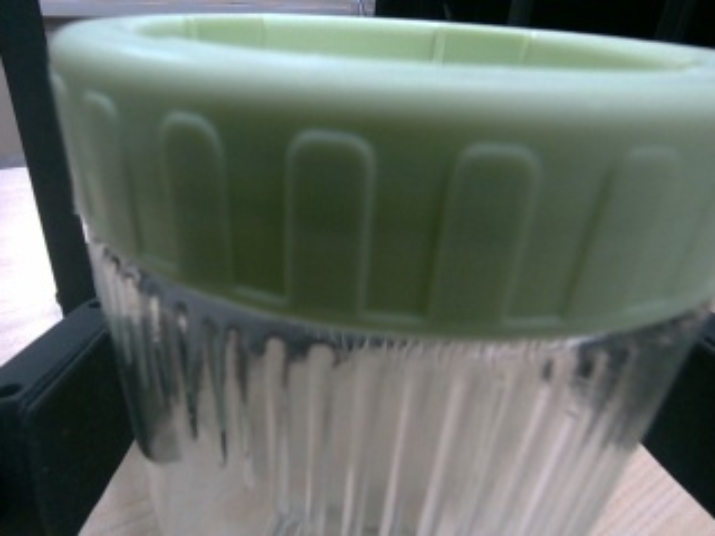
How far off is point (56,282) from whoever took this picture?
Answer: 13.8cm.
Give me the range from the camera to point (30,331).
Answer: 21.6cm.
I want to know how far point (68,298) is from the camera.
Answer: 13.7cm.
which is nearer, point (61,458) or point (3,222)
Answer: Point (61,458).
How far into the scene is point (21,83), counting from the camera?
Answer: 11.3cm.
